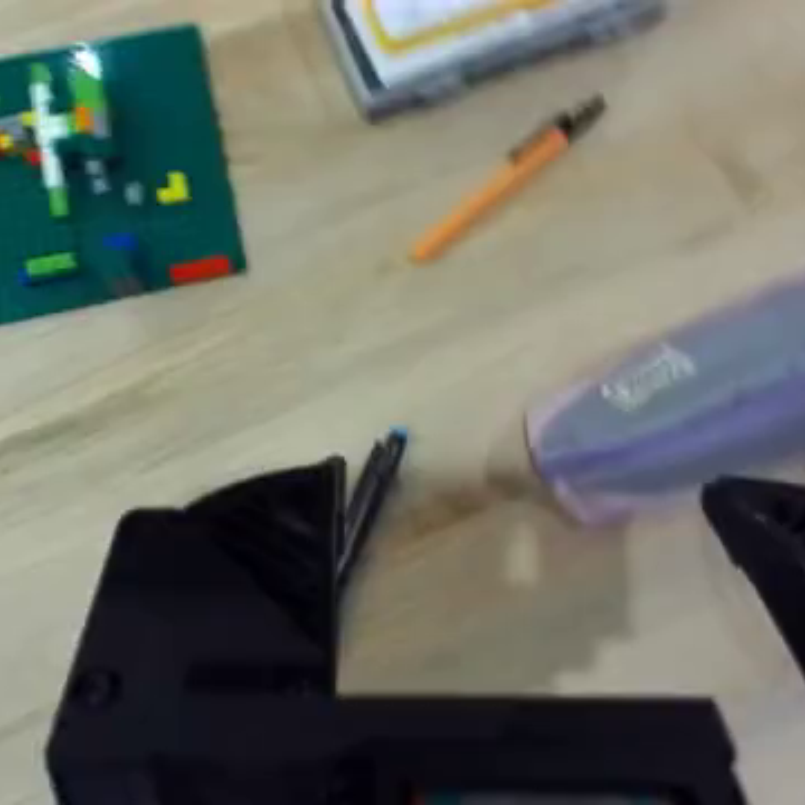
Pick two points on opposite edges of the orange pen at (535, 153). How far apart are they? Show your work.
Physical size ≈ 14.0 cm
Opposite edges: (413, 255), (602, 99)
Apparent size = √((602 − 413)² + (255 − 99)²) = 245 px
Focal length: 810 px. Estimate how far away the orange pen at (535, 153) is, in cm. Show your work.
Depth = focal length × physical size / apparent size = 810 × 14.0 / 245 = 46.3 cm
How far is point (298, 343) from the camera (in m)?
0.443
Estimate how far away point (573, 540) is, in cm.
42.6
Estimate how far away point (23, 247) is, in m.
0.449
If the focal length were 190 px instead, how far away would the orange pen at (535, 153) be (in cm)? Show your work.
Depth = focal length × physical size / apparent size = 190 × 14.0 / 245 = 10.9 cm
